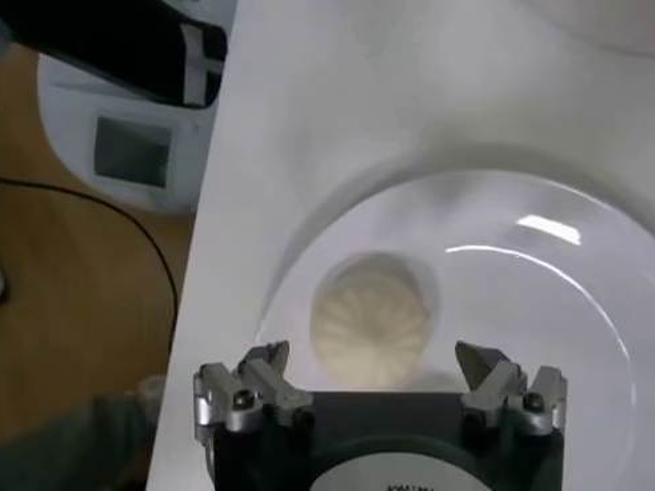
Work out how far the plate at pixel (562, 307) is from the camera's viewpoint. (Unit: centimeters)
29.2 centimeters
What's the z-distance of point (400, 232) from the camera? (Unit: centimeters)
30.3 centimeters
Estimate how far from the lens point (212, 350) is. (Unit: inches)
13.5 inches
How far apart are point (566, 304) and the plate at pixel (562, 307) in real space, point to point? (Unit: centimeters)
0.3 centimeters
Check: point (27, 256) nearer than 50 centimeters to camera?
Nope
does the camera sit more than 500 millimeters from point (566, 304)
Nope
